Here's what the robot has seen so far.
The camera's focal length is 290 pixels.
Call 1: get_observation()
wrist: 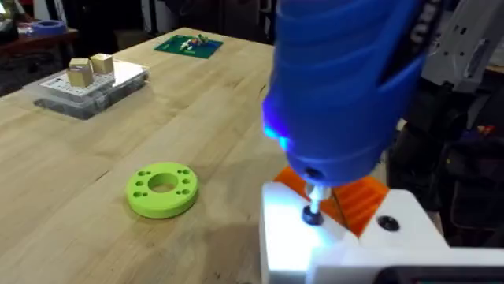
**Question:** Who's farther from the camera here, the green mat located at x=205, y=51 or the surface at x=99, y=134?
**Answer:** green mat located at x=205, y=51

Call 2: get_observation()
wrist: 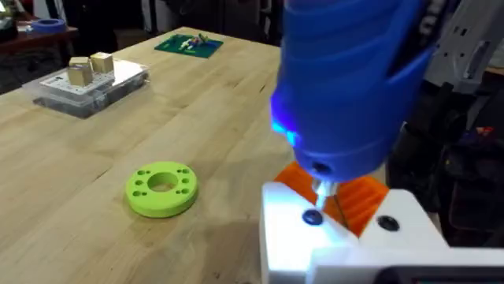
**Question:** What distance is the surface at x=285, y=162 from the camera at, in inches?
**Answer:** 18

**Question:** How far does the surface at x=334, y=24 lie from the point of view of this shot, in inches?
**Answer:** 3

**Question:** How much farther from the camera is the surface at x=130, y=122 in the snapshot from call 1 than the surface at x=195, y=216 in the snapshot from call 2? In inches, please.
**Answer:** 6

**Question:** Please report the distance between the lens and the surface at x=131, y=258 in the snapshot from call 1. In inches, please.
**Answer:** 12

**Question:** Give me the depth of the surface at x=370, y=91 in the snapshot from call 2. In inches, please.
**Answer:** 4

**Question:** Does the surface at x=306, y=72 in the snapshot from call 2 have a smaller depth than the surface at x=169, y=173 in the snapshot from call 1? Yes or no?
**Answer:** yes

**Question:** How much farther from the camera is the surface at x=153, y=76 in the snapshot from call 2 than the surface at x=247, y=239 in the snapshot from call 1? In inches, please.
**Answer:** 13

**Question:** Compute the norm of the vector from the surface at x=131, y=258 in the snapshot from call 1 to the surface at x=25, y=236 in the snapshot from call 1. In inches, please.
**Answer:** 5

